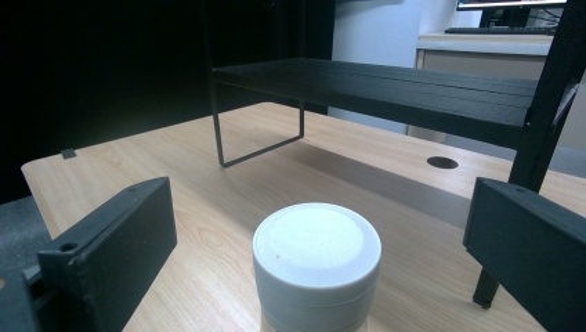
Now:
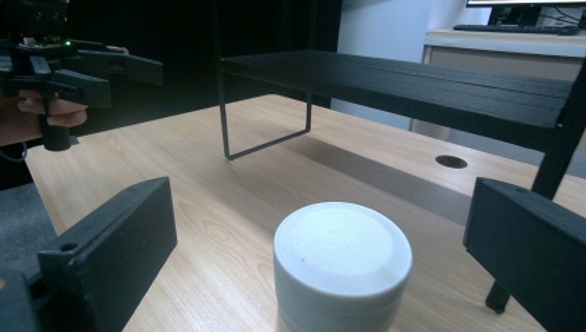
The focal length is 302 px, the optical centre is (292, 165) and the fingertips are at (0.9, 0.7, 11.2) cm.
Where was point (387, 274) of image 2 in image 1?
[356, 267]
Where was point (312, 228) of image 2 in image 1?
[289, 227]
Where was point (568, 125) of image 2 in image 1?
[535, 123]
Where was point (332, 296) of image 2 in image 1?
[302, 289]
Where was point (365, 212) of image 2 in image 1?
[340, 211]
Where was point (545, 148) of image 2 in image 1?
[516, 146]
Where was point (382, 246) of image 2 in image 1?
[353, 242]
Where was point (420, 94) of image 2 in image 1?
[402, 98]
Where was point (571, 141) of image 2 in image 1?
[540, 138]
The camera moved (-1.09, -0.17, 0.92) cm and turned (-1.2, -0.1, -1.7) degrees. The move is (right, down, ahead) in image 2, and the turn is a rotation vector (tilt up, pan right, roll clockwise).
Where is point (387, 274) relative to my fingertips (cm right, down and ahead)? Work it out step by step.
In image 1: (356, 267)
Lens distortion: small
Corrected for the turn = (356, 267) rotated by (1.2, 0.1, 1.7) degrees = (353, 262)
Parallax in x = 353 − 387 = -34 px
Pixels from centre = 353 − 292 = 61 px
Depth = (focal length × move right − pixels from centre × move ahead) / parallax = (302 × (-1.09) − 61 × 0.92) / (-34) = (-329.18 − 56.12) / (-34) = -385.3 / (-34) = 11.3 cm
Right of the camera = (x − centre x) × depth / focal length = (387 − 292) × 11.3 / 302 = 3.6 cm
Down from the camera = (y − centre y) × depth / focal length = (274 − 165) × 11.3 / 302 = 4.1 cm
From the fingertips = (right, down, depth) − fingertips = (3.6, 4.1, 11.3) − (0.9, 0.7, 11.2) = (2.7, 3.4, 0.1) cm
If I closed now, would that point be between the fingertips? no
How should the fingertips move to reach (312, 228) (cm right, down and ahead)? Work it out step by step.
In image 1: (289, 227)
Lens distortion: small
Corrected for the turn = (289, 227) rotated by (1.2, 0.1, 1.7) degrees = (288, 220)
Parallax in x = 288 − 312 = -24 px
Pixels from centre = 288 − 292 = -4 px
Depth = (focal length × move right − pixels from centre × move ahead) / parallax = (302 × (-1.09) − (-4) × 0.92) / (-24) = (-329.18 − (-3.68)) / (-24) = -325.5 / (-24) = 13.6 cm
Right of the camera = (x − centre x) × depth / focal length = (312 − 292) × 13.6 / 302 = 0.9 cm
Down from the camera = (y − centre y) × depth / focal length = (228 − 165) × 13.6 / 302 = 2.8 cm
From the fingertips = (right, down, depth) − fingertips = (0.9, 2.8, 13.6) − (0.9, 0.7, 11.2) = (0.0, 2.1, 2.4) cm
If I closed now, would that point be between the fingertips? no
